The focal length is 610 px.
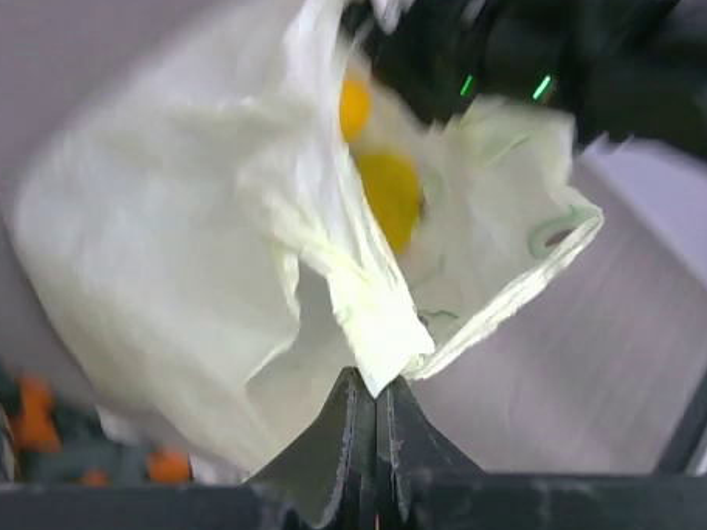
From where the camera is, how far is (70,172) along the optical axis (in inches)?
18.43

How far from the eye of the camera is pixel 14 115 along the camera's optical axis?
0.485m

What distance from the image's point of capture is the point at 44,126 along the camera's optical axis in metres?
0.489

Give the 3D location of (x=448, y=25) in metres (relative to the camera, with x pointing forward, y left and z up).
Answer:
(0.335, -0.052, 0.129)

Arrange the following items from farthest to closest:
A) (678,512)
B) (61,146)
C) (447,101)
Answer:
(61,146)
(447,101)
(678,512)

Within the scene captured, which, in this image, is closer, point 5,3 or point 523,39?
point 523,39

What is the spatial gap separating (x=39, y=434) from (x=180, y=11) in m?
0.380

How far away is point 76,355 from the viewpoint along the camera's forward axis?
433 mm

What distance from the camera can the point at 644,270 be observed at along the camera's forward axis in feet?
2.088

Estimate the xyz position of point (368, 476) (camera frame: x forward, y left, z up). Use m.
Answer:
(0.087, -0.002, -0.031)

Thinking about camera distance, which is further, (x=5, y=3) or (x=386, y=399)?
(x=5, y=3)

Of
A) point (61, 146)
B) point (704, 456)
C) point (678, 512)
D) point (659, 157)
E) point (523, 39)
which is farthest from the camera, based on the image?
point (659, 157)

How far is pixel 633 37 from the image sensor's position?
10.61 inches

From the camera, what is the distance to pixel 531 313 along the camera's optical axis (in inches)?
22.38

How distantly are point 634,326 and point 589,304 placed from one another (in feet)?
0.190

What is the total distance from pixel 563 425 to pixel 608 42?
1.217 feet

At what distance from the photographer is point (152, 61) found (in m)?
0.535

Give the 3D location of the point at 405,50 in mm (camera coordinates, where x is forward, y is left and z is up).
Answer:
(355, -30, 122)

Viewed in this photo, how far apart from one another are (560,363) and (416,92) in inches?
12.32

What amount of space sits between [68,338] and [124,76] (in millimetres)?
229

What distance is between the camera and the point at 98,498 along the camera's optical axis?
34 mm

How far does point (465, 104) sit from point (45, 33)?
36.6 cm

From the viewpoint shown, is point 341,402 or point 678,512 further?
point 341,402
